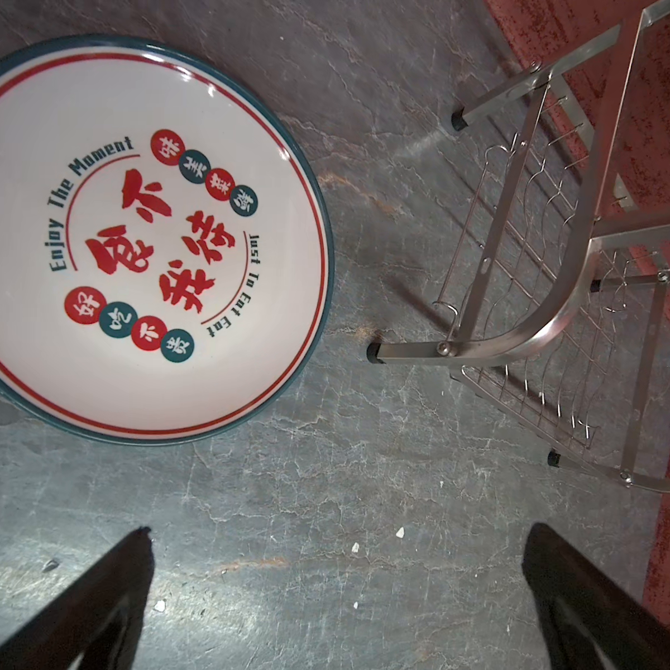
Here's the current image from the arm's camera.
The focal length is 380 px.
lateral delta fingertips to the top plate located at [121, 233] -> Close to 0.118 m to the left.
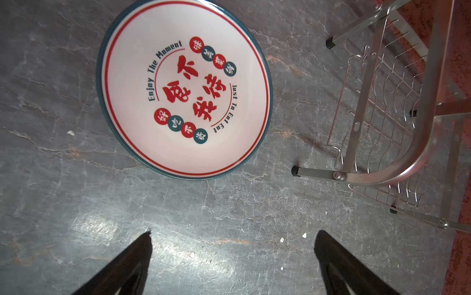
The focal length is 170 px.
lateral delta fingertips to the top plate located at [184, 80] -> Close to 0.059 m to the left.
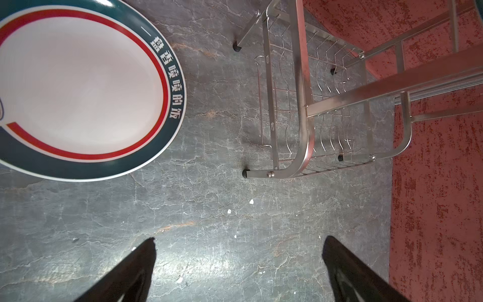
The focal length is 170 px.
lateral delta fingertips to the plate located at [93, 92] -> Close to 0.166 m to the left.
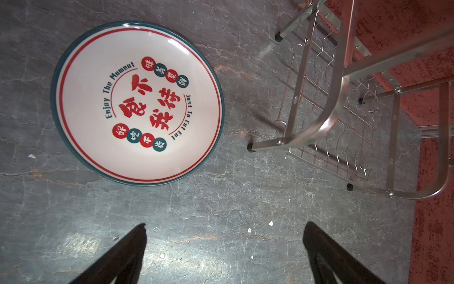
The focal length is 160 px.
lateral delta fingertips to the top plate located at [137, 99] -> Close to 0.116 m to the left.
